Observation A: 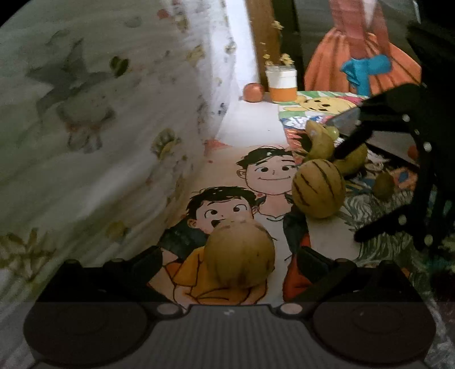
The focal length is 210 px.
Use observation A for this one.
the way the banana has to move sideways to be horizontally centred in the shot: left.
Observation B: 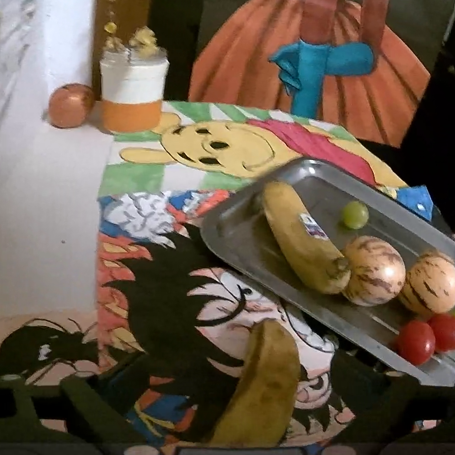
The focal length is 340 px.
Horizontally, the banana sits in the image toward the right.
